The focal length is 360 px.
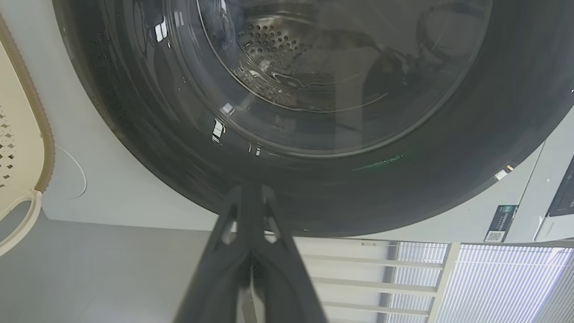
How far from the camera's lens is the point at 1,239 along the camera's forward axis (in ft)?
1.236

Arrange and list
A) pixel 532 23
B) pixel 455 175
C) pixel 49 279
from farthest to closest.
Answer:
1. pixel 49 279
2. pixel 455 175
3. pixel 532 23

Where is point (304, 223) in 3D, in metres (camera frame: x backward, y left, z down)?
(-0.423, -0.021, 0.073)

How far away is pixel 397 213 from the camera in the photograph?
0.411 meters

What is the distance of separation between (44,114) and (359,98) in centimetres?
37.0

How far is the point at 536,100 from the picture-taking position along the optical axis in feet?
1.077

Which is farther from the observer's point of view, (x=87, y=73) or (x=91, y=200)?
(x=91, y=200)

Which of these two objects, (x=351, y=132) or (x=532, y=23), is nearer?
(x=532, y=23)

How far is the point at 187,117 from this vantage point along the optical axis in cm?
37.9

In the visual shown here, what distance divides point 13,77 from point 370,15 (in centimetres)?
38.8

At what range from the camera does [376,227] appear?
42.4 centimetres

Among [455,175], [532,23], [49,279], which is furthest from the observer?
[49,279]

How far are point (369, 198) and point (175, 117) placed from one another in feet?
0.762

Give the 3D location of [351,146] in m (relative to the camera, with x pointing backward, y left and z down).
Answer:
(-0.414, -0.074, -0.016)

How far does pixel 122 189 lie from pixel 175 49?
0.701 feet

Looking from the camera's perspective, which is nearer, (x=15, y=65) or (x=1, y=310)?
(x=15, y=65)

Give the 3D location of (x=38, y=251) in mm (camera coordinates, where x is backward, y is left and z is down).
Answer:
(-534, 392, 144)

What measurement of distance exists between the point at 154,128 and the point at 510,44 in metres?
0.345

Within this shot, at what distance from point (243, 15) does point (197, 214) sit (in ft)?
0.849

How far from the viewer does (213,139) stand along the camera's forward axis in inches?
15.64

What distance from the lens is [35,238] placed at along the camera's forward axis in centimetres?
52.7

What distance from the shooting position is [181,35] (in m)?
0.359

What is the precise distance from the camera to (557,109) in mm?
333
